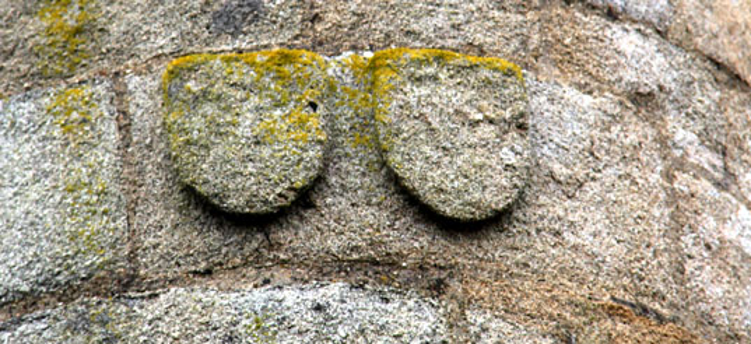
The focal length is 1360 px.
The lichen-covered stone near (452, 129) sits 2.0 meters from the camera.
